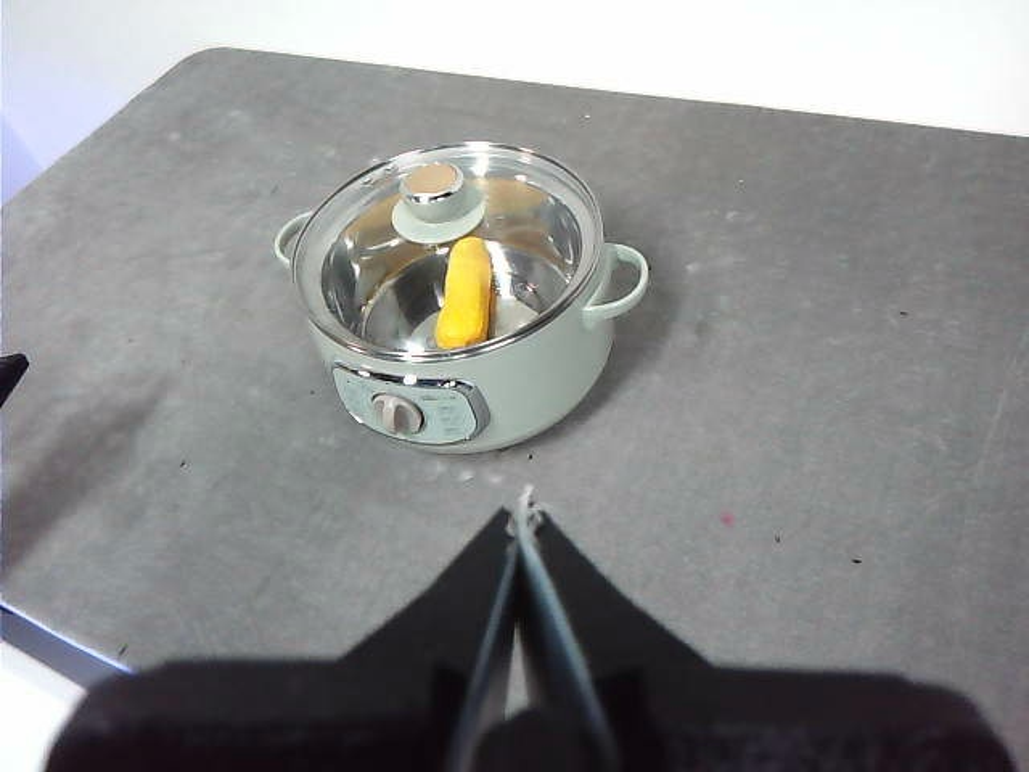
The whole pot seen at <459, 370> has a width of two hundred twenty-seven millimetres.
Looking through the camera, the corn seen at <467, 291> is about five hundred ninety-four millimetres away.
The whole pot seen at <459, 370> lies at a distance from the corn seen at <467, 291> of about one hundred twenty millimetres.
